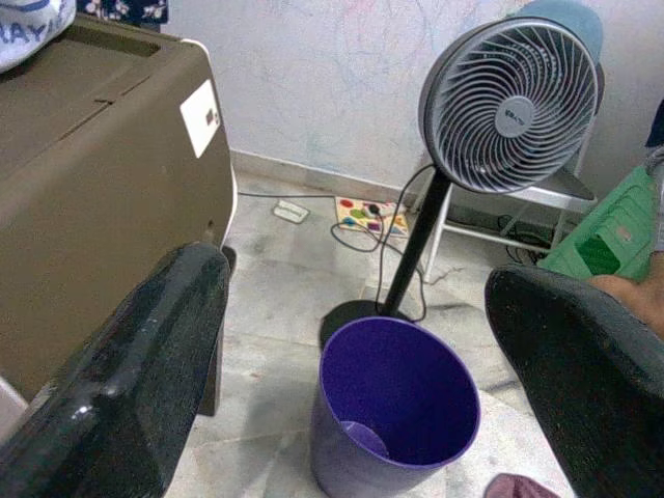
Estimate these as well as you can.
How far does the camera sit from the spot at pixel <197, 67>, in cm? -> 41.0 centimeters
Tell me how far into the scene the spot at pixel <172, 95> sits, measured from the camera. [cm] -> 35.3 centimeters
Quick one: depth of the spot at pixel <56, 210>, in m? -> 0.227 meters
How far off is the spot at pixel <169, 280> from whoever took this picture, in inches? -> 3.0 inches
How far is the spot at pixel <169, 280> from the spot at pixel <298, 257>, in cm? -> 119.3 centimeters
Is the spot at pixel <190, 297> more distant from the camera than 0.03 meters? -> yes
